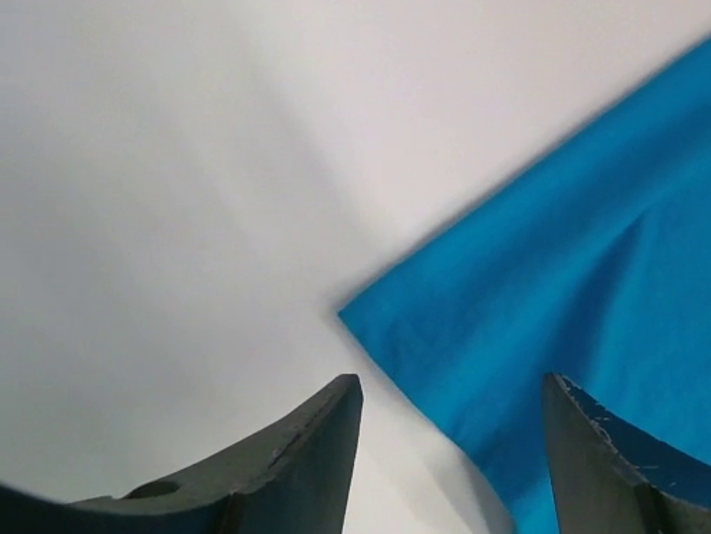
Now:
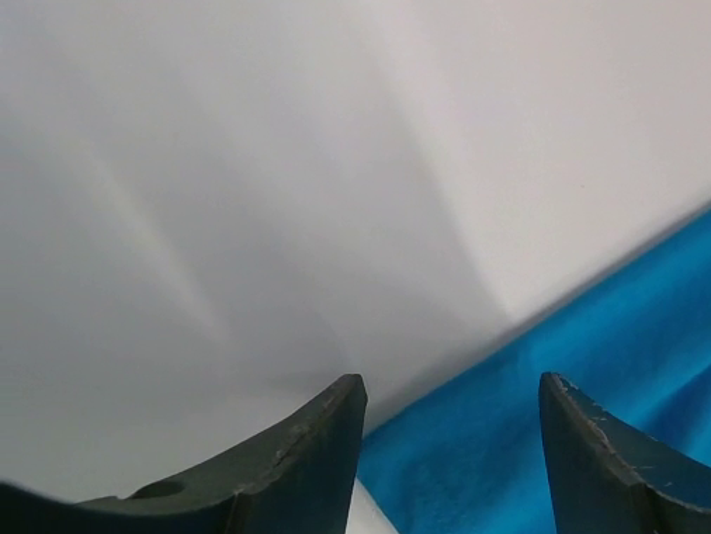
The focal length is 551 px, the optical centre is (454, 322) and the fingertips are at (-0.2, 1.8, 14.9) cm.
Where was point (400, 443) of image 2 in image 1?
[384, 305]
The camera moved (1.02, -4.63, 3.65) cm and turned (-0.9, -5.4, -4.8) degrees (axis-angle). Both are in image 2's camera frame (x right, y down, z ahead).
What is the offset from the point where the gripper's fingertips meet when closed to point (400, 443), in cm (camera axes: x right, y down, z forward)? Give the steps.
Match in image 1: (384, 305)
Lens distortion: small
With the camera's turn undone = (384, 305) rotated by (0.9, 5.4, 4.8) degrees = (438, 293)
Parallax in y = 293 - 443 = -150 px
Pixels from centre = 293 - 322 = -29 px
Depth = (focal length * move down - pixels from centre * move ahead) / parallax = (551 * (-4.63) - (-29) * 3.65) / (-150) = (-2551.13 - (-105.85)) / (-150) = -2445.28 / (-150) = 16.3 cm
Right of the camera = (x - centre x) * depth / focal length = (400 - 454) * 16.3 / 551 = -1.6 cm
Down from the camera = (y - centre y) * depth / focal length = (443 - 322) * 16.3 / 551 = 3.6 cm
Offset = (right, down, depth) - fingertips = (-1.6, 3.6, 16.3) - (-0.2, 1.8, 14.9) = (-1.4, 1.8, 1.4) cm
Would closing now pinch that exact spot? no
